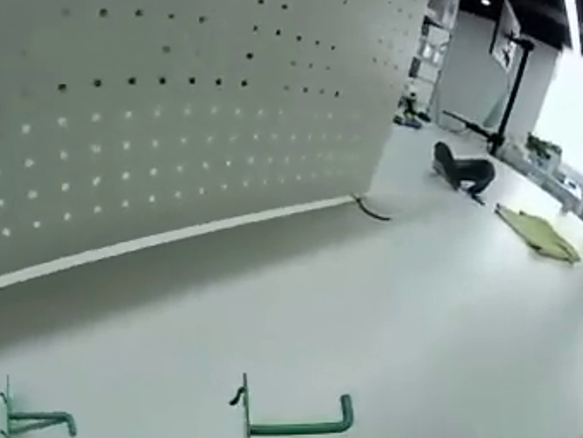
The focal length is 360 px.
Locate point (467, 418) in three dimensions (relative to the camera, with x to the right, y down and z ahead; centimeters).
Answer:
(15.0, 15.0, 23.7)

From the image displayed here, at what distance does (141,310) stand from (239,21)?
24.3 cm

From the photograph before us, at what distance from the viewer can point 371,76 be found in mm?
414

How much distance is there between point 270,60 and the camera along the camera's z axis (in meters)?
0.308

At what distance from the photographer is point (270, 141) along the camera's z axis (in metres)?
0.360

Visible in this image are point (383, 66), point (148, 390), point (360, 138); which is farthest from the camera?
point (360, 138)

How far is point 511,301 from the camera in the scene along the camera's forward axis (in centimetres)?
42.5

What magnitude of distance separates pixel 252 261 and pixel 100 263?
0.140 meters

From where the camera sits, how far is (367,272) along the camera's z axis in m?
0.377

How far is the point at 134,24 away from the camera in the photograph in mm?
210

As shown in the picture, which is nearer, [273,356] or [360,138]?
[273,356]

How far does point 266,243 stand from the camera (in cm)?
37.3

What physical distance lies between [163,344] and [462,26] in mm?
5865

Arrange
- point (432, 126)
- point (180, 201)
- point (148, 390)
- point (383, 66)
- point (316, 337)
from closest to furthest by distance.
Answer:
point (148, 390) → point (316, 337) → point (180, 201) → point (383, 66) → point (432, 126)

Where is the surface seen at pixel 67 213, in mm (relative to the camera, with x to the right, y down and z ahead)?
(-172, -10, 245)

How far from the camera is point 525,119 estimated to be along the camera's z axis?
4.117 m

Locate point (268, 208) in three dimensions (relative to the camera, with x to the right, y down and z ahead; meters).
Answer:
(-0.026, -0.012, 0.412)

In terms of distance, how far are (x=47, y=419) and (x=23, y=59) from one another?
0.225 metres

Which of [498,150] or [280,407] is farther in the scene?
[498,150]

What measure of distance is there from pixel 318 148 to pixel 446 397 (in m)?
0.294

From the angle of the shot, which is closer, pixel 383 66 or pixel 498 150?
pixel 383 66

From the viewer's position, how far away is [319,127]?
40.2cm

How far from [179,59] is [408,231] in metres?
0.382
